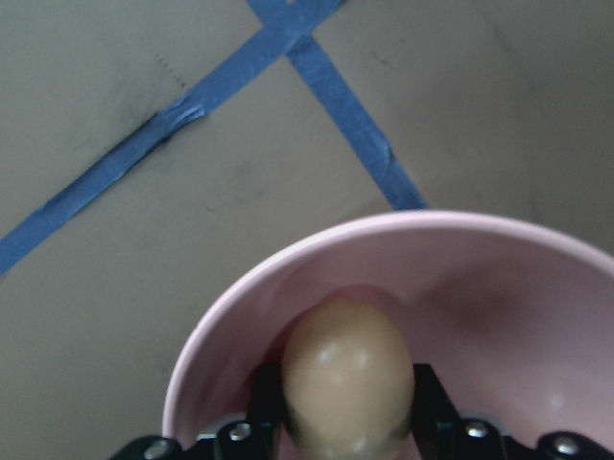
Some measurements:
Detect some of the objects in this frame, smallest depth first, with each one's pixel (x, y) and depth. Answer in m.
- blue tape: [299, 17]; 0.136 m
- blue tape: [311, 61]; 0.139 m
- pink bowl: [514, 318]; 0.139 m

